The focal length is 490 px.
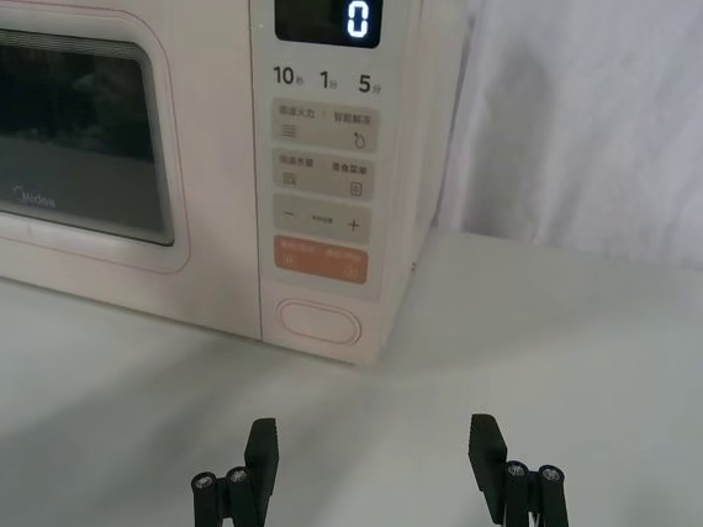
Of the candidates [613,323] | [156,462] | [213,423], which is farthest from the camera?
[613,323]

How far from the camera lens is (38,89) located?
297mm

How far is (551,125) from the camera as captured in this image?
54.3 centimetres

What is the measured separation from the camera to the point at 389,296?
317mm

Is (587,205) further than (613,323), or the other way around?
(587,205)

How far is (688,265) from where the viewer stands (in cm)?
57.0

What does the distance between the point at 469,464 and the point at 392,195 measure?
160mm

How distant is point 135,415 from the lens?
29.2 cm

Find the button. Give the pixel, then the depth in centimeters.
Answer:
(317,320), 31.5 centimeters

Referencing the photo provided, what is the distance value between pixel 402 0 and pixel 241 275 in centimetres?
18.5

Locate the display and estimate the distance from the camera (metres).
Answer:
(328,16), 0.228 metres

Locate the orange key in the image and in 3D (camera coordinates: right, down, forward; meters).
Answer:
(321, 261), at (-0.018, -0.001, 0.292)

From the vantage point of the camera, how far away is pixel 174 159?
290mm

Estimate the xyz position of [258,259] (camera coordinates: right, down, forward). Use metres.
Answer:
(-0.058, -0.002, 0.305)

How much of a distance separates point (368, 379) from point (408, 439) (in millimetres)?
55

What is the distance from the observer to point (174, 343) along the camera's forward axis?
0.349 metres

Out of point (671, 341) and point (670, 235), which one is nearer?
point (671, 341)

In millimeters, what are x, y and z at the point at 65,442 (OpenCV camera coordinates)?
(-162, 102, 271)

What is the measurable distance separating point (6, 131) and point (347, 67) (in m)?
0.243

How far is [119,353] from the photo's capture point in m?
0.336
